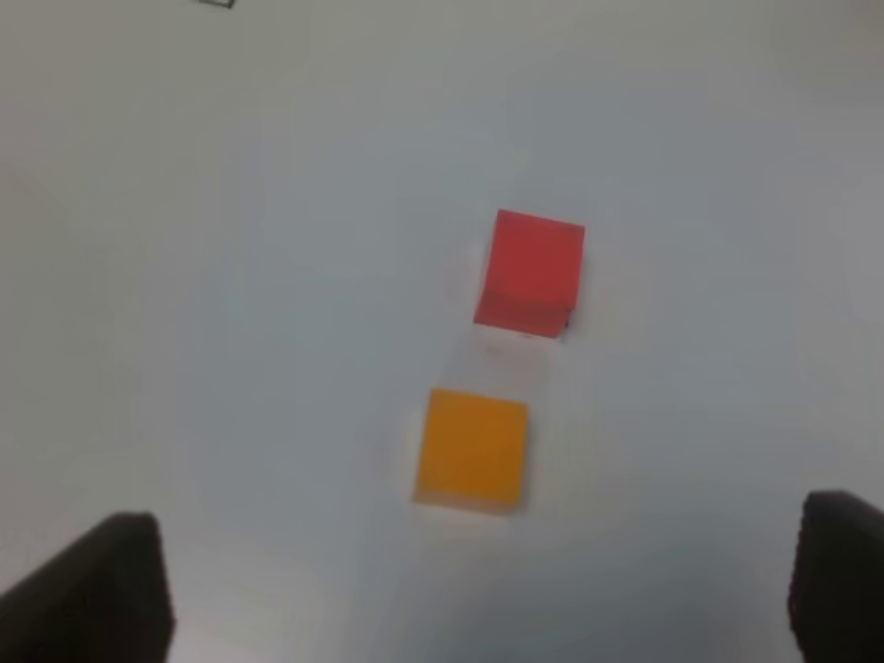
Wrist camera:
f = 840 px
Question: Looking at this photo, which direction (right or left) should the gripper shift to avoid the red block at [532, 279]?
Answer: left

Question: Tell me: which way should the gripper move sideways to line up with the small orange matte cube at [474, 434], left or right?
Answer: right

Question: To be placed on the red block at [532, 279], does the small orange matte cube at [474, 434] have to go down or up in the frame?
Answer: up

